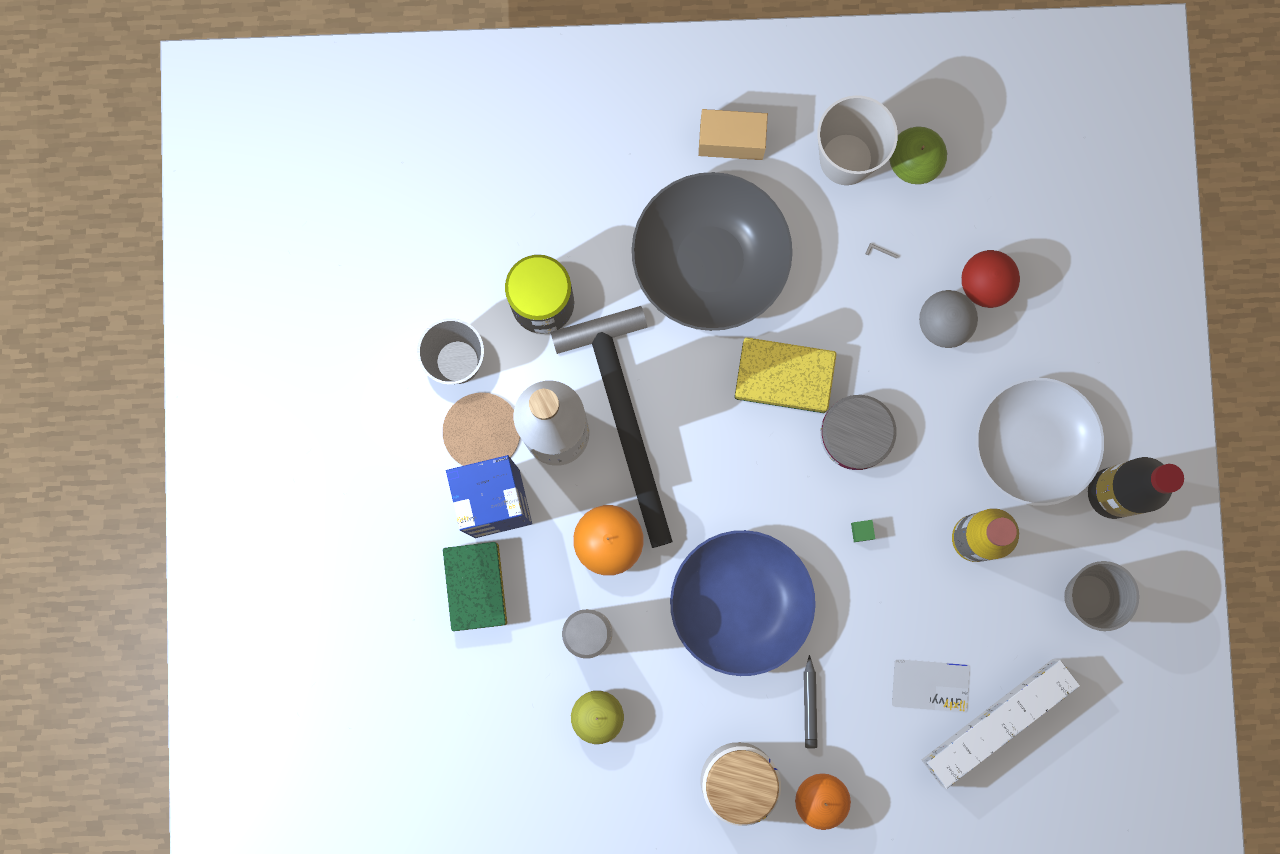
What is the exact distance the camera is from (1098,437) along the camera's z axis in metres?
2.152

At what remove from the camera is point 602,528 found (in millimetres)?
2093

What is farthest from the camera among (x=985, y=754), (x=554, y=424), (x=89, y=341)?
(x=89, y=341)

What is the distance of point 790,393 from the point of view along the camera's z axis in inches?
84.73

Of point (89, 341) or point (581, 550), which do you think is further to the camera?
point (89, 341)

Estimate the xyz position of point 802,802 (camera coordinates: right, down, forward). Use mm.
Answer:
(181, 419, 2087)

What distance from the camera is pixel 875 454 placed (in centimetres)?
213.9

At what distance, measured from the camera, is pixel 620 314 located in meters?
2.167

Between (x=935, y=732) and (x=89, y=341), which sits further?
(x=89, y=341)

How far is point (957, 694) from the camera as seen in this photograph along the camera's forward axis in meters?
2.146

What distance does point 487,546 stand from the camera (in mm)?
2129

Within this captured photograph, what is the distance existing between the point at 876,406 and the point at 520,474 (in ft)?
1.367

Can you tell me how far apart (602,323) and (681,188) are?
0.594ft

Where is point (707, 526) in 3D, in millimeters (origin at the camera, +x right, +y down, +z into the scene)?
(78, 115, 2166)

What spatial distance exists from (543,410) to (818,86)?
60.2 cm

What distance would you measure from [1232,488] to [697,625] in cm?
129.8

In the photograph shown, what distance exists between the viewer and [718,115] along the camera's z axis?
2.158 m

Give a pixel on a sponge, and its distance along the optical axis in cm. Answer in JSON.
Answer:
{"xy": [785, 375], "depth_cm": 215.4}
